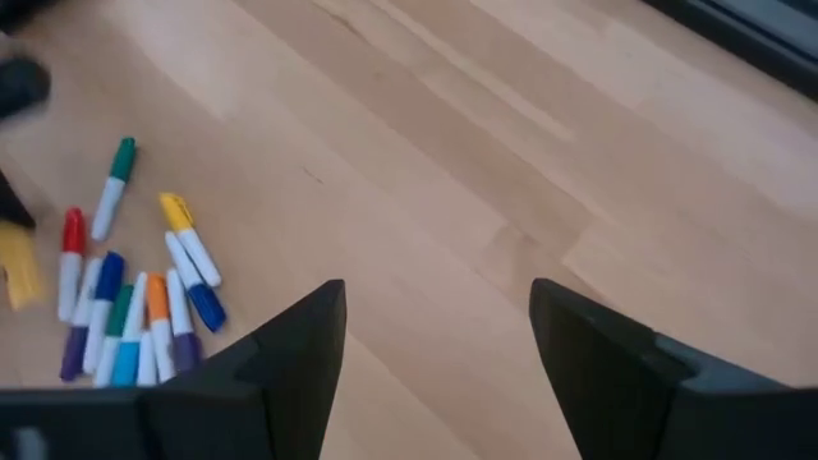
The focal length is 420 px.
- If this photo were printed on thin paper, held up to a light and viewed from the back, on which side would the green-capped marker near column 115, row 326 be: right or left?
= right
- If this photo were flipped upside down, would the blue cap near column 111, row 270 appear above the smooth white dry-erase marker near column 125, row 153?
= yes
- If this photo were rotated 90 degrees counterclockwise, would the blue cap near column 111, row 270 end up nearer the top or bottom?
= bottom
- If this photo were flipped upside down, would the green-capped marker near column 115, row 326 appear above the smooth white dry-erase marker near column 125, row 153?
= yes
